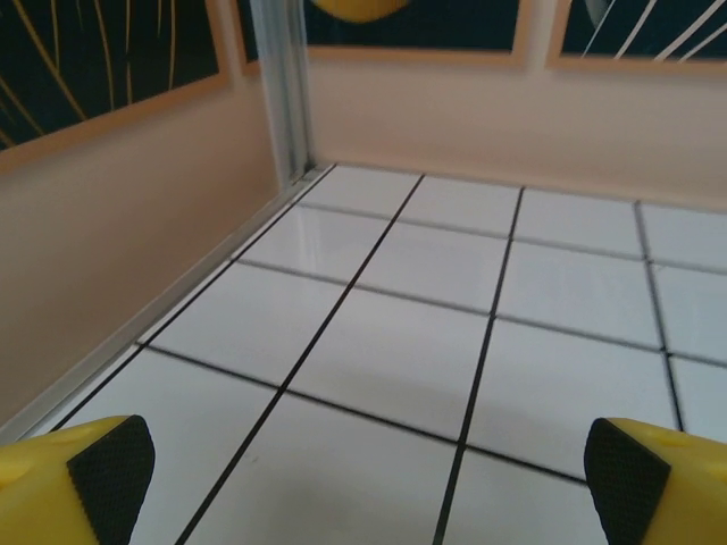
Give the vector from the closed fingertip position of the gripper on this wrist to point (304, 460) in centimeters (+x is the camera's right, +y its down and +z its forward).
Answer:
(-2.8, 5.5, 12.1)

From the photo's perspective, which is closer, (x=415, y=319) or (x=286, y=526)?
(x=286, y=526)

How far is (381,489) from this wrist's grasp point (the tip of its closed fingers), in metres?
0.125

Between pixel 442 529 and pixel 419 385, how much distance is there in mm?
77

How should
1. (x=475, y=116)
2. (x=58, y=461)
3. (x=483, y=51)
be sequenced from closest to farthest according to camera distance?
(x=58, y=461)
(x=483, y=51)
(x=475, y=116)

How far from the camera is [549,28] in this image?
0.395 m

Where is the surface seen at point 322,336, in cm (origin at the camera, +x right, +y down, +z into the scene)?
(-2.5, 3.9, 28.4)

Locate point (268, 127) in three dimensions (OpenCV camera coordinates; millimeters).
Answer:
(-106, -168, 511)

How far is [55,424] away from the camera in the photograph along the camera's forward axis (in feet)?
0.775

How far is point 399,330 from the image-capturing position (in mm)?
285

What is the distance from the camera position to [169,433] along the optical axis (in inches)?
9.05

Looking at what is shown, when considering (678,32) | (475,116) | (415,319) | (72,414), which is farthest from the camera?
(475,116)

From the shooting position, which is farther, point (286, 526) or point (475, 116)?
point (475, 116)

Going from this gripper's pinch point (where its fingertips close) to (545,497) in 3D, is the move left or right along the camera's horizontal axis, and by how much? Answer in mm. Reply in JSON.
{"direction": "right", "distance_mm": 80}

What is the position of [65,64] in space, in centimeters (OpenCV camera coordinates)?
(-19.1, -13.6, 28.7)

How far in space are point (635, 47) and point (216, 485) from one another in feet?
1.483

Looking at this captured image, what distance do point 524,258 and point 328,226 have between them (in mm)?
165

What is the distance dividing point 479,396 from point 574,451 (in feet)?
0.167

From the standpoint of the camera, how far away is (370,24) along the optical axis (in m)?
0.450

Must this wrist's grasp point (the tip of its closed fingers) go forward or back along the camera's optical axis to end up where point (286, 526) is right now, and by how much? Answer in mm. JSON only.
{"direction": "forward", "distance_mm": 96}

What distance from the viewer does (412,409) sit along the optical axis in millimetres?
237

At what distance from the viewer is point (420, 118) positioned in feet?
1.574

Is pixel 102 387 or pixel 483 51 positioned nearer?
pixel 102 387

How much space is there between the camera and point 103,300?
12.94 inches

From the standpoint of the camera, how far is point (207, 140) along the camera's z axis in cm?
41.9

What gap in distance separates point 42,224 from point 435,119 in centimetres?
36.5

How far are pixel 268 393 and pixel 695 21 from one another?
0.430 meters
